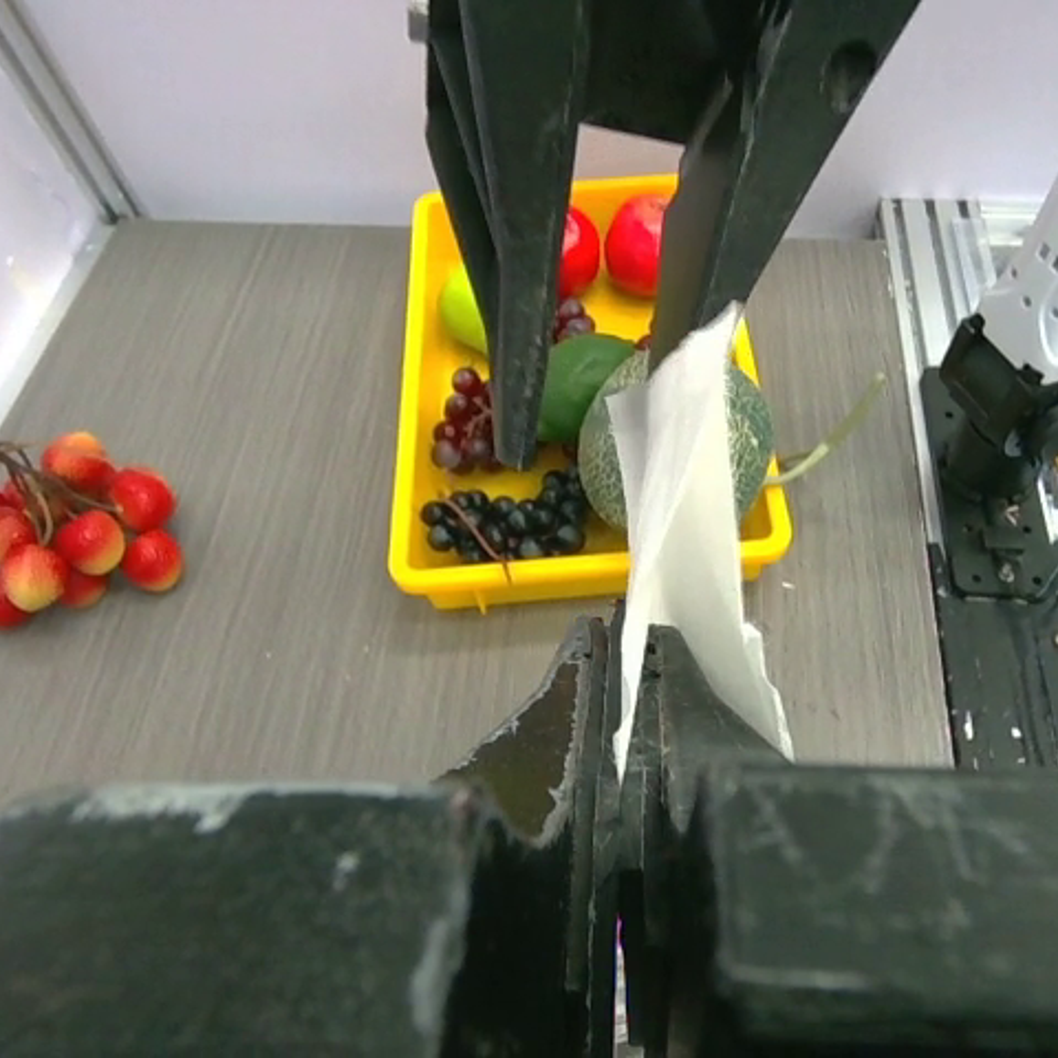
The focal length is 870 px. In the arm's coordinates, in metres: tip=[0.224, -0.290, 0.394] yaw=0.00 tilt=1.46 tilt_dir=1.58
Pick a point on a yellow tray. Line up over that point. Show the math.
Yellow tray: at (455, 585)
Spot straight below the gripper: (666, 954)
Offset right in the image ≈ -0.121 m
Offset up in the image ≈ 0.194 m
Image right, in the arm's axes = (cos(yaw), sin(yaw)) = (cos(0.00), sin(0.00)) = (1.000, 0.000)
Image up, in the arm's axes = (-sin(yaw), cos(yaw)) = (0.000, 1.000)
Move = offset right × image right + offset up × image up = -0.121 × (1.000, 0.000) + 0.194 × (0.000, 1.000) = (-0.121, 0.194) m
New position = tip + move = (0.224, -0.290) + (-0.121, 0.194) = (0.103, -0.096) m
Length of the move = √((-0.121)² + 0.194²) = 0.229 m
Already lined up (within 0.02 m)? 0.229 ≥ 0.02, so no
